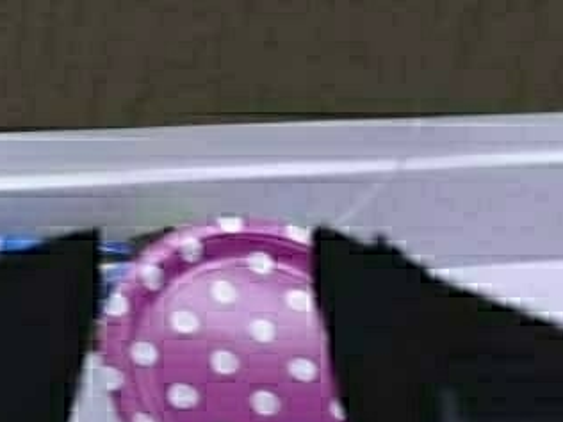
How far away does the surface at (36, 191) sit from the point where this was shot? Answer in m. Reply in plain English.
0.75 m or so.
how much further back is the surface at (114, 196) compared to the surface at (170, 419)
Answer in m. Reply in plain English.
Roughly 0.11 m farther from the camera.
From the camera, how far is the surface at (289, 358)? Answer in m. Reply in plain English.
0.71 m from the camera.
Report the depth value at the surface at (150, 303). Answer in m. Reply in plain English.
About 0.70 m from the camera.
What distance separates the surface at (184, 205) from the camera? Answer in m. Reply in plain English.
The camera is 0.79 m from the surface at (184, 205).
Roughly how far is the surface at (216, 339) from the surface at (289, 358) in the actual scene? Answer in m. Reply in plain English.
Close to 0.05 m.
